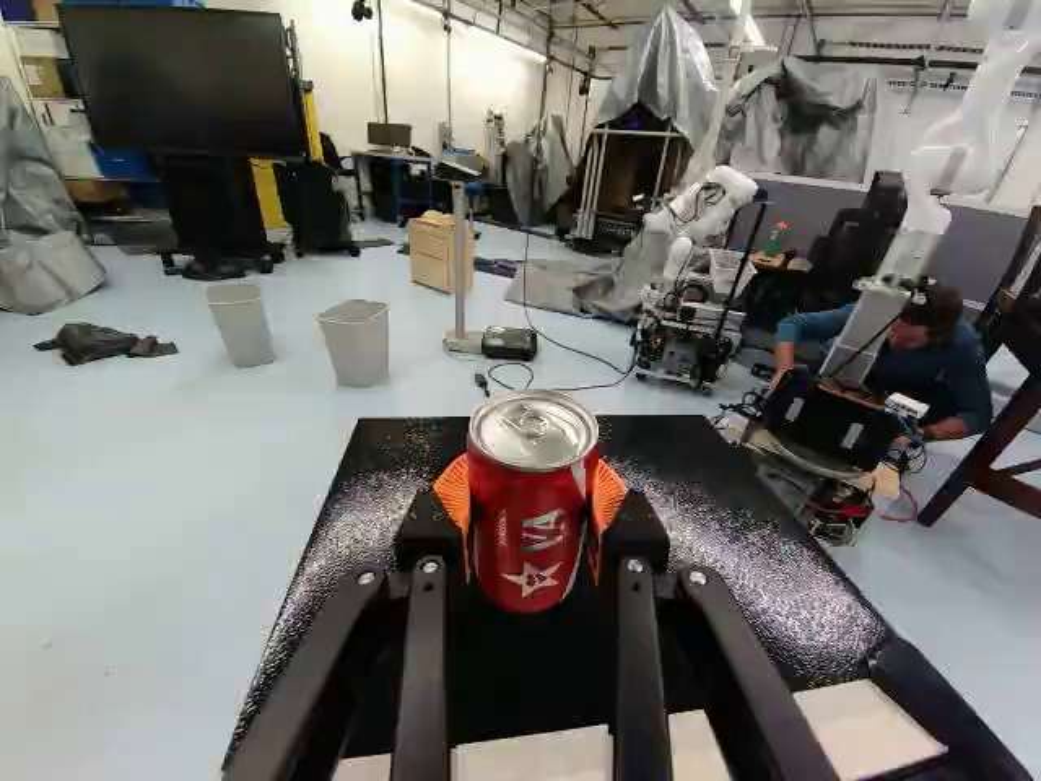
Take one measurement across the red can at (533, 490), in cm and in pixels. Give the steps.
Physical size ≈ 12.2 cm
Edges: (533, 391), (533, 610)
Apparent size = 610 − 391 = 219 px
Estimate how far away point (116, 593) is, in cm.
102.6
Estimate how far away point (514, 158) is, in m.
6.583
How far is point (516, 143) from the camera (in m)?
6.490
